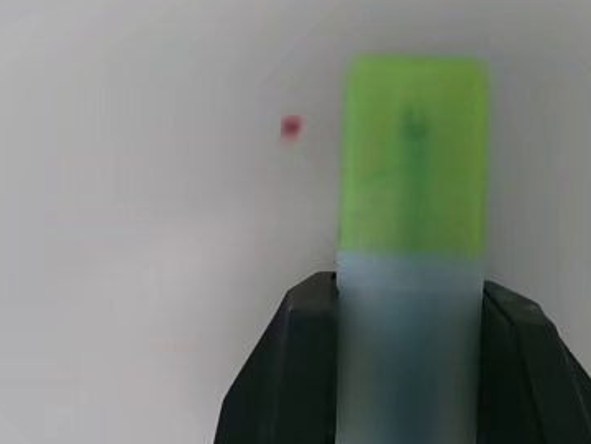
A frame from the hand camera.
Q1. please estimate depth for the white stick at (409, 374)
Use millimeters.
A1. 104 mm.

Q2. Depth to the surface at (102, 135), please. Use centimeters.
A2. 16.9 cm.

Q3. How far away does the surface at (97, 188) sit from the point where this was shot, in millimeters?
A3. 169 mm.

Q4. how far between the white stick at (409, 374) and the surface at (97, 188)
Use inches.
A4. 3.9 in.

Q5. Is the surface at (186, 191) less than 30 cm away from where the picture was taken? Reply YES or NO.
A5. YES.

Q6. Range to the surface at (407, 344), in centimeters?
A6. 10.5 cm.

